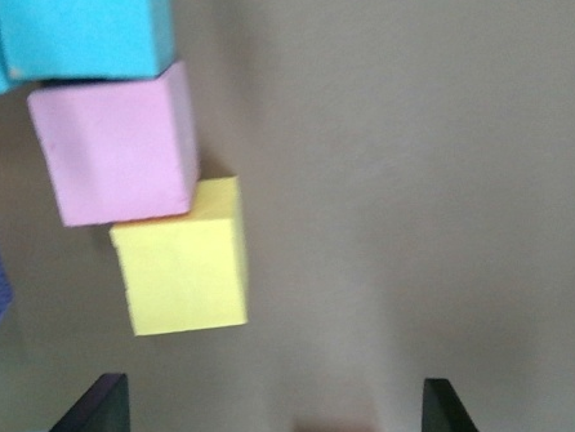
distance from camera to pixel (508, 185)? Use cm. 30.9
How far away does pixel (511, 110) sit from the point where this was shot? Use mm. 290
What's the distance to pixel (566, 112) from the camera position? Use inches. 11.5
